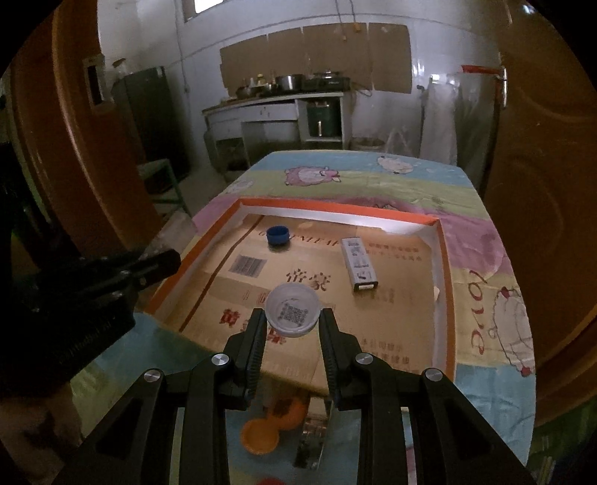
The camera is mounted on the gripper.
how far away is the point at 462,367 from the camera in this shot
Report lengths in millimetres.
150
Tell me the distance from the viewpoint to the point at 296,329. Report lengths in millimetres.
113
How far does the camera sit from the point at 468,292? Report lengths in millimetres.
205
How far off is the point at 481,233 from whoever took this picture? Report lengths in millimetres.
269
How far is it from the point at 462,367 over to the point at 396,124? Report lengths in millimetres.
2002
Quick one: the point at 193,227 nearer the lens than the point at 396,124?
yes
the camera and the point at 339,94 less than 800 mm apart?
no
